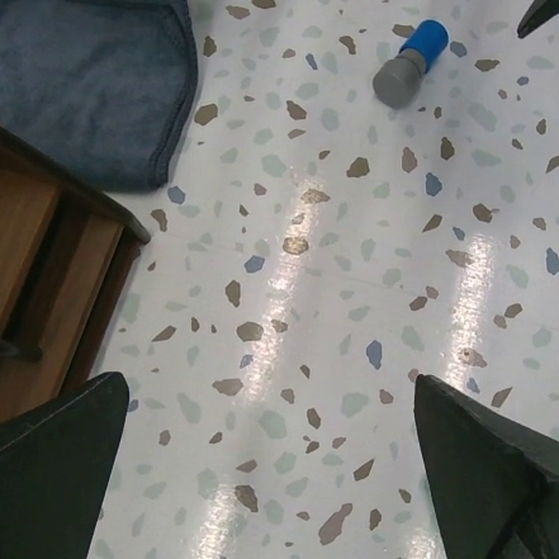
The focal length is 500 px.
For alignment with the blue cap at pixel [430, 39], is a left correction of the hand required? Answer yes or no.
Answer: no
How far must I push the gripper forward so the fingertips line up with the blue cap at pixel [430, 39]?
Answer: 12.3 inches or so.
